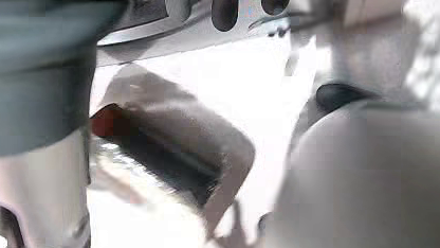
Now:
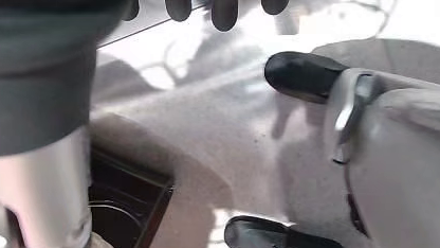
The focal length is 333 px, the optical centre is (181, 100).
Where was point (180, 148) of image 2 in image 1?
[229, 151]
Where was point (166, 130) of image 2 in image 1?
[219, 133]
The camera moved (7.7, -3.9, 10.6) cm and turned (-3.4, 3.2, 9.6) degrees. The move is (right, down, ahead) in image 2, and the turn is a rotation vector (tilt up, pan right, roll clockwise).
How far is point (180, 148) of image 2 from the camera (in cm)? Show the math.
In image 1: (229, 151)
Lens distortion: small
With the camera's turn undone = (229, 151) rotated by (3.4, -3.2, -9.6) degrees = (216, 124)
Parallax in x = 216 − 180 = 36 px
Pixels from centre = 216 − 181 = 35 px
Depth = (focal length × move right − pixels from centre × move ahead) / parallax = (333 × 7.7 − 35 × 10.6) / 36 = (2564.1 − 371) / 36 = 2193.1 / 36 = 60.9 cm
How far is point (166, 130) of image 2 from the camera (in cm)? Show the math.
In image 1: (219, 133)
Lens distortion: small
With the camera's turn undone = (219, 133) rotated by (3.4, -3.2, -9.6) degrees = (204, 108)
Parallax in x = 204 − 166 = 38 px
Pixels from centre = 204 − 181 = 23 px
Depth = (focal length × move right − pixels from centre × move ahead) / parallax = (333 × 7.7 − 23 × 10.6) / 38 = (2564.1 − 243.8) / 38 = 2320.3 / 38 = 61.1 cm
